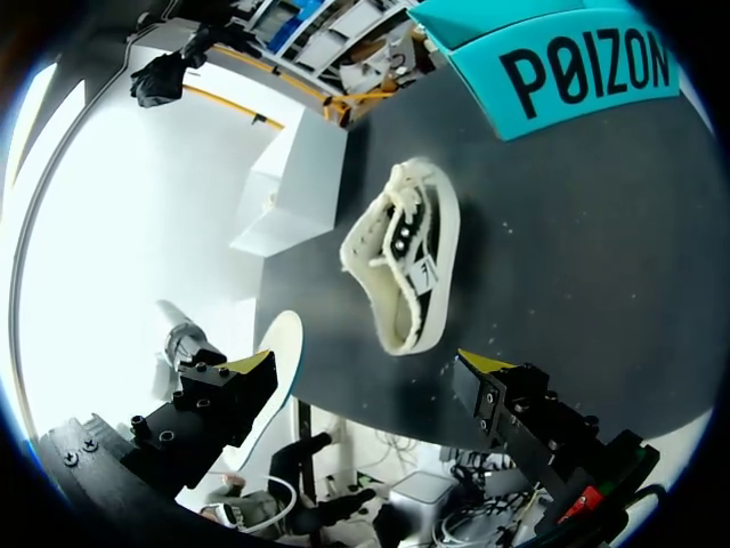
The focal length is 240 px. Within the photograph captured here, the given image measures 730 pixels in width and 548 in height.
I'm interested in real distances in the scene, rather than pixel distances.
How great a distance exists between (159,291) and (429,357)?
60.27 inches

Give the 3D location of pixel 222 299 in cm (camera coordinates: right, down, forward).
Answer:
(-91.2, 18.5, 134.4)

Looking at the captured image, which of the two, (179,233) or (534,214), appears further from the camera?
(179,233)

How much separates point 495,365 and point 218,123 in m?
2.070

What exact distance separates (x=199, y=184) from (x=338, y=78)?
175.7 cm

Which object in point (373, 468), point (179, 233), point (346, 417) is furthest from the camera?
point (179, 233)

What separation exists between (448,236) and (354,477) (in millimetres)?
1653

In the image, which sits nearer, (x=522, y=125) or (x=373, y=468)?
(x=522, y=125)

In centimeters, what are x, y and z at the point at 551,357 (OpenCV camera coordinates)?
(18.7, 8.8, 17.7)

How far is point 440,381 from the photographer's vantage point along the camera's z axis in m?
0.262

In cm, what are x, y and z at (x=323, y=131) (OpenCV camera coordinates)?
(-10.2, -33.3, 50.5)

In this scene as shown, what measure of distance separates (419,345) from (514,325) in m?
0.111

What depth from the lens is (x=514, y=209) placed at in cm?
23.8

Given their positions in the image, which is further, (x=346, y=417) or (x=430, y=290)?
(x=346, y=417)

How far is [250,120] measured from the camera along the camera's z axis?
1.515 meters

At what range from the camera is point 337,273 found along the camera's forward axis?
0.457 meters

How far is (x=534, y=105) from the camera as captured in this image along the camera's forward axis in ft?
0.601

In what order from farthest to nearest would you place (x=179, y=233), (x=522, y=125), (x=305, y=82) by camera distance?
(x=305, y=82) → (x=179, y=233) → (x=522, y=125)

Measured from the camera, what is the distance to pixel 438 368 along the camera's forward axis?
27.0 cm

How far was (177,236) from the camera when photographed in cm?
116.1

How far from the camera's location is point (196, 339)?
1.055 ft

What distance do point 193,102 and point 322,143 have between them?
68.15 inches

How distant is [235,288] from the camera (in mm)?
1409
